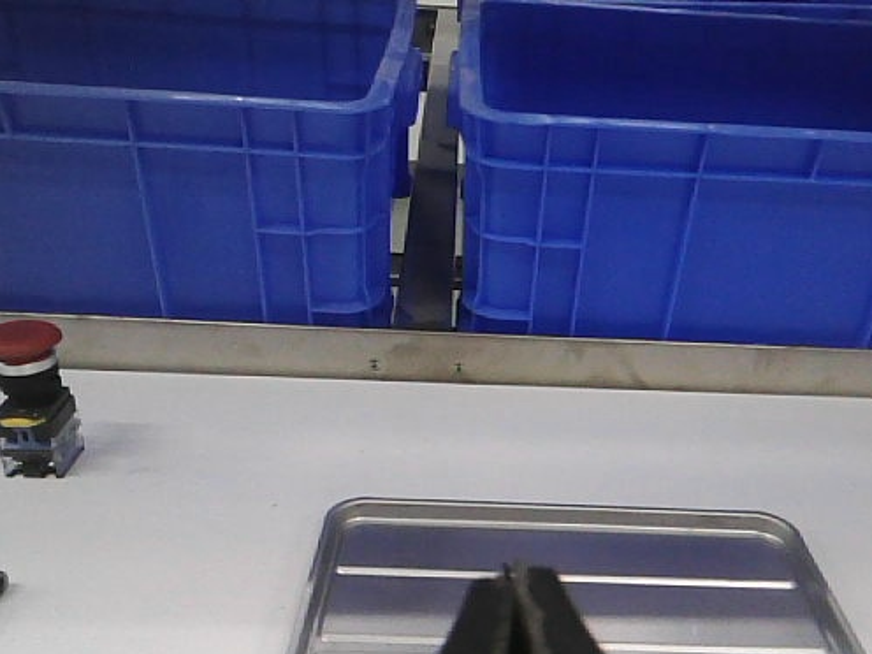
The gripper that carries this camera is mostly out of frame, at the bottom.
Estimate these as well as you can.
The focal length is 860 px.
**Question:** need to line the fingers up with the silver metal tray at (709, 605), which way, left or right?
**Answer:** right

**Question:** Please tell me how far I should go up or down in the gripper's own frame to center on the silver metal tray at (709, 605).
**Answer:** 15.5 cm down

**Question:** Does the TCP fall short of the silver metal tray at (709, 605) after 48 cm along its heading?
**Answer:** no

